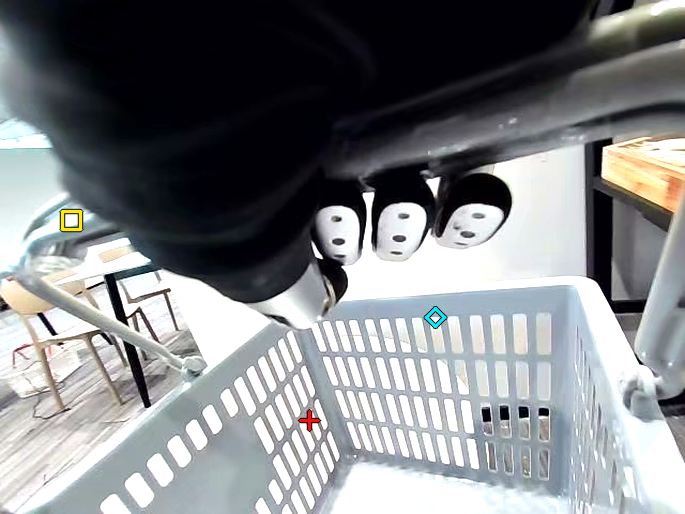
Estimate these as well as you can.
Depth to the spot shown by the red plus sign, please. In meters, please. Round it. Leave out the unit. 0.32
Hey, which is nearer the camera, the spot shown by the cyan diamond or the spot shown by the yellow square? spot shown by the yellow square
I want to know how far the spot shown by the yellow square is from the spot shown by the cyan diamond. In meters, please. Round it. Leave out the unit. 0.24
